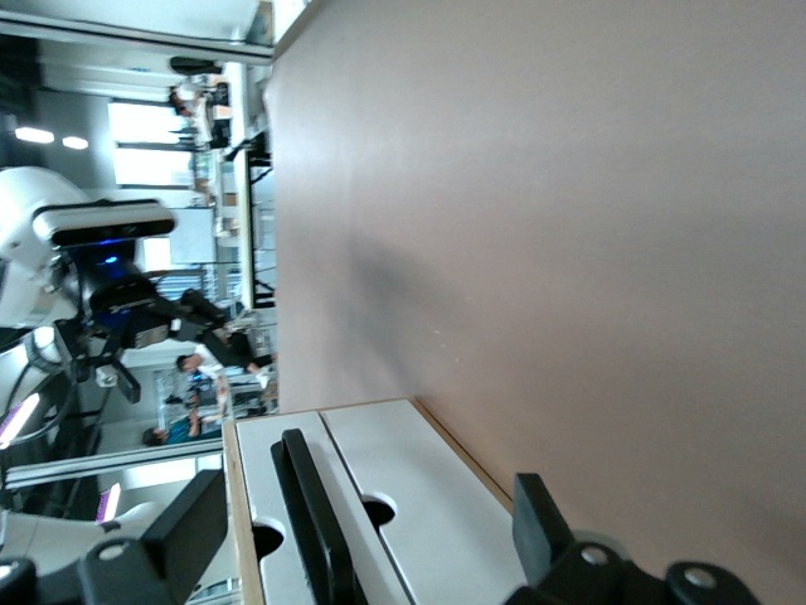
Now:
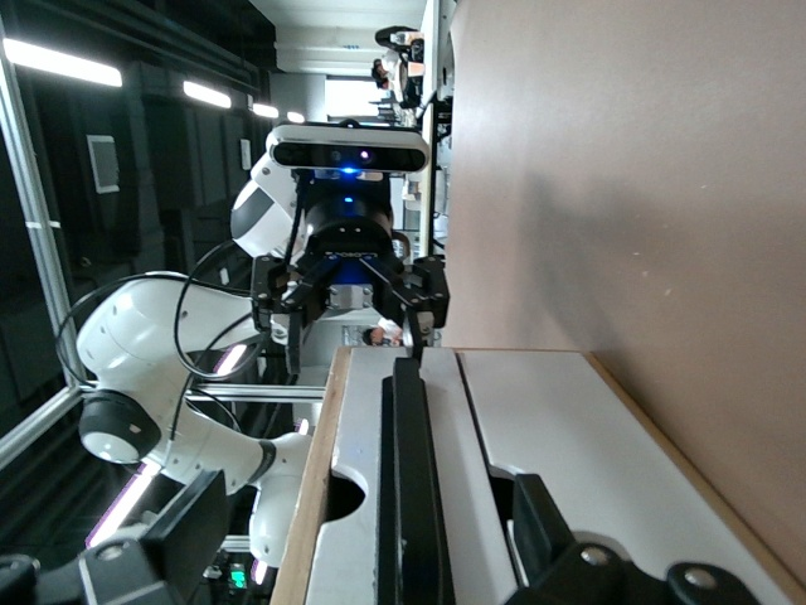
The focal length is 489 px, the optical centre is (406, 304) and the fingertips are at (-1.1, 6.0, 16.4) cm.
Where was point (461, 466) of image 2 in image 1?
[344, 500]
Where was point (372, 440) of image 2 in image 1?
[276, 494]
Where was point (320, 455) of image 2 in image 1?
[241, 513]
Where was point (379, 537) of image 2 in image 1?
[303, 557]
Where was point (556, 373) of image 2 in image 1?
[393, 418]
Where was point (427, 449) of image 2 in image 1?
[326, 493]
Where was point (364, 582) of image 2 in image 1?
[301, 586]
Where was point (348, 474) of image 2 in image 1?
[266, 522]
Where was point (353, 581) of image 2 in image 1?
[294, 587]
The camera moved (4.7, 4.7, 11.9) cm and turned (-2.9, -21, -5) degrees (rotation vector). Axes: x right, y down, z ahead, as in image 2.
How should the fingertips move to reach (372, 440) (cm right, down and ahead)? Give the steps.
In image 1: (276, 494)
Lens distortion: small
Without the rotation = (276, 494) rotated by (2.9, 21, 5) degrees = (445, 456)
Disparity in x = 445 − 372 = 73 px
Pixels from centre = 445 − 406 = 39 px
Depth = (focal length × move right − pixels from centre × move ahead) / disparity = (489 × 4.7 − 39 × 11.9) / 73 = (2298.3 − 464.1) / 73 = 1834.2 / 73 = 25.1 cm
Right of the camera = (x − centre x) × depth / focal length = (372 − 406) × 25.1 / 489 = -1.7 cm
Down from the camera = (y − centre y) × depth / focal length = (440 − 304) × 25.1 / 489 = 7.0 cm
From the fingertips = (right, down, depth) − fingertips = (-1.7, 7.0, 25.1) − (-1.1, 6.0, 16.4) = (-0.6, 1.0, 8.7) cm
Between the fingers? no
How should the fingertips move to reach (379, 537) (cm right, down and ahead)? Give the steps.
In image 1: (303, 557)
Lens distortion: small
Without the rotation = (303, 557) rotated by (2.9, 21, 5) degrees = (465, 521)
Disparity in x = 465 − 379 = 86 px
Pixels from centre = 465 − 406 = 59 px
Depth = (focal length × move right − pixels from centre × move ahead) / disparity = (489 × 4.7 − 59 × 11.9) / 86 = (2298.3 − 702.1) / 86 = 1596.2 / 86 = 18.6 cm
Right of the camera = (x − centre x) × depth / focal length = (379 − 406) × 18.6 / 489 = -1.0 cm
Down from the camera = (y − centre y) × depth / focal length = (537 − 304) × 18.6 / 489 = 8.9 cm
From the fingertips = (right, down, depth) − fingertips = (-1.0, 8.9, 18.6) − (-1.1, 6.0, 16.4) = (0.1, 2.9, 2.2) cm
Between the fingers? no
